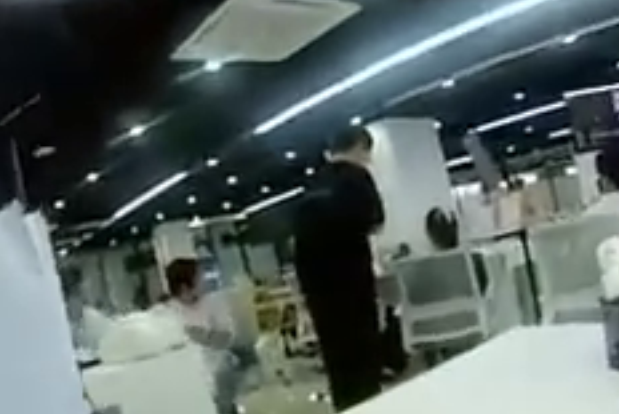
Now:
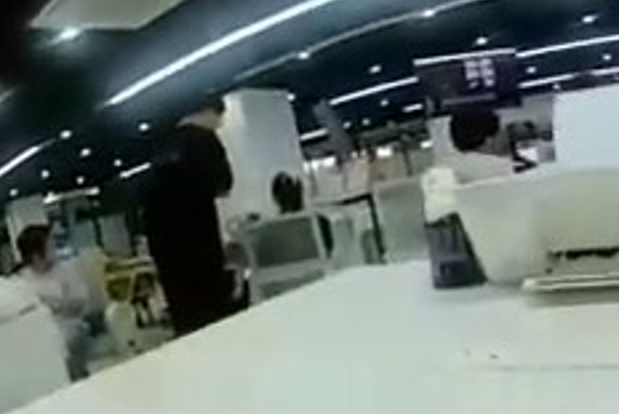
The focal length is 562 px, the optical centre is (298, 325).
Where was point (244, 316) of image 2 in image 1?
[401, 390]
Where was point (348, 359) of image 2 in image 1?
out of view
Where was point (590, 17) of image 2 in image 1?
out of view
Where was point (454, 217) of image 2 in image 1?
out of view
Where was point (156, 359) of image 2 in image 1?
out of view
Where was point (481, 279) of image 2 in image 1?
out of view
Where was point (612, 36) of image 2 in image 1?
out of view
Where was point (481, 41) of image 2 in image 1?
out of view
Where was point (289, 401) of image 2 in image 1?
out of view
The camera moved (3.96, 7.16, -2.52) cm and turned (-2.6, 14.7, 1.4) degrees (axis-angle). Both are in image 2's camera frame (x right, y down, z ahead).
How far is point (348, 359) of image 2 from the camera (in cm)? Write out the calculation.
In image 1: out of view, so can't triangulate
Depth ≈ 55.8 cm
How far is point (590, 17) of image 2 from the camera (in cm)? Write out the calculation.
In image 1: out of view, so can't triangulate
Depth ≈ 436.6 cm
